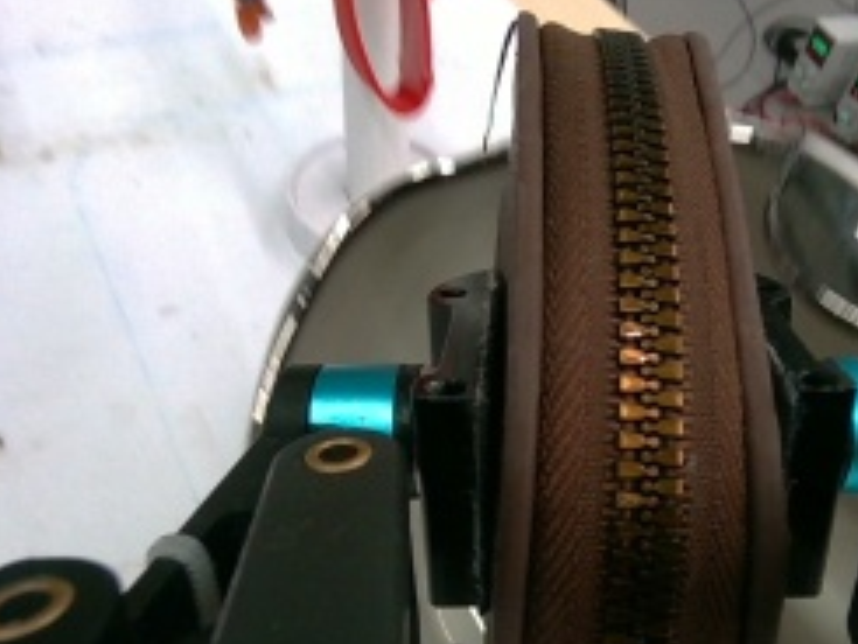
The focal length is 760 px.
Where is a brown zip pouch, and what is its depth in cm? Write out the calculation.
Position in the image: (639, 565)
Edge pixels: (500, 403), (770, 411)
Size in the image = √((770 - 500)² + (411 - 403)²) = 270 px
Actual size ≈ 2.8 cm
Distance from the camera = focal length × actual size / size in the image = 760 × 2.8 / 270 = 7.9 cm
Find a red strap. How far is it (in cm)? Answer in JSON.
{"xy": [404, 99], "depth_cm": 18.8}
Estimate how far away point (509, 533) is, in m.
0.079
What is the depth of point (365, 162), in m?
0.230
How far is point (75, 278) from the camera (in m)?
0.228
